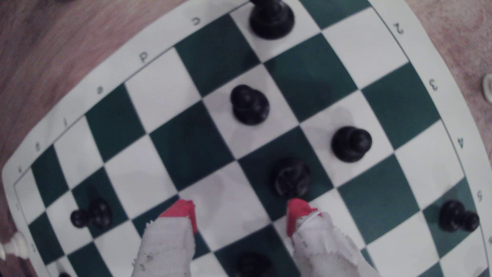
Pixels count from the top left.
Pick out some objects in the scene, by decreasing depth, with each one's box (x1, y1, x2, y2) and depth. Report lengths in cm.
green white chess board: [2, 0, 492, 277]; 16.5 cm
black chess piece: [70, 199, 112, 229]; 16.0 cm
black chess piece: [250, 0, 295, 39]; 14.4 cm
black chess piece: [271, 158, 311, 199]; 14.0 cm
black chess piece: [230, 85, 270, 125]; 13.6 cm
black chess piece: [439, 200, 480, 232]; 13.6 cm
black chess piece: [331, 126, 372, 163]; 13.1 cm

